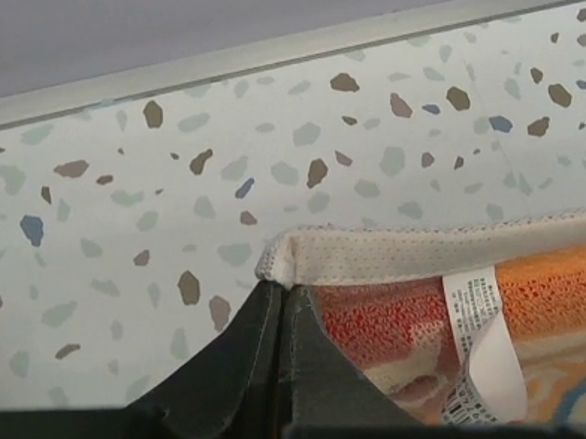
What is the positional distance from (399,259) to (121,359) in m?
0.230

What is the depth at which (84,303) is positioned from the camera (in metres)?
0.342

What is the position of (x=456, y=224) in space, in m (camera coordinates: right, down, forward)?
(0.101, 0.003, 0.357)

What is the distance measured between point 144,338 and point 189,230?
68 millimetres

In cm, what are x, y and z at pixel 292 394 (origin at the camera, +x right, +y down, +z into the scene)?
(0.0, 2.4, 8.0)

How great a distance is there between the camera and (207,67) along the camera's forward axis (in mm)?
397

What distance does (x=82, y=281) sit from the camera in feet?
1.137

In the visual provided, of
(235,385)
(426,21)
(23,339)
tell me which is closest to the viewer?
(235,385)

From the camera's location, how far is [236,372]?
0.296 ft

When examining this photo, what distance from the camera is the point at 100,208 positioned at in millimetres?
362

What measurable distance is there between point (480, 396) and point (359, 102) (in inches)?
10.75

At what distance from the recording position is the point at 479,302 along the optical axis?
0.495 ft

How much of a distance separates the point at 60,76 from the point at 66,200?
0.297 ft

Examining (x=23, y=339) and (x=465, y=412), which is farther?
(x=23, y=339)

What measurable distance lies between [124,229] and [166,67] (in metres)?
0.117

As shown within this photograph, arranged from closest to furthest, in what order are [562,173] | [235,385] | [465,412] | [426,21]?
[235,385] < [465,412] < [562,173] < [426,21]

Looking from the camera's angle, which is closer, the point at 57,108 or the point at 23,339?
the point at 23,339

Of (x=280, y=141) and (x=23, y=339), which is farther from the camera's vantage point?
(x=280, y=141)

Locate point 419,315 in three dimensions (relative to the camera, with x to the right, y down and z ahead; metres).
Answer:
(0.033, 0.025, 0.150)

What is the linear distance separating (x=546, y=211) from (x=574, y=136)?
6.0 centimetres

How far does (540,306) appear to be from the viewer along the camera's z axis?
153mm

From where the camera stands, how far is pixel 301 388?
0.270 ft

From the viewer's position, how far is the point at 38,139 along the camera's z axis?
0.378 metres
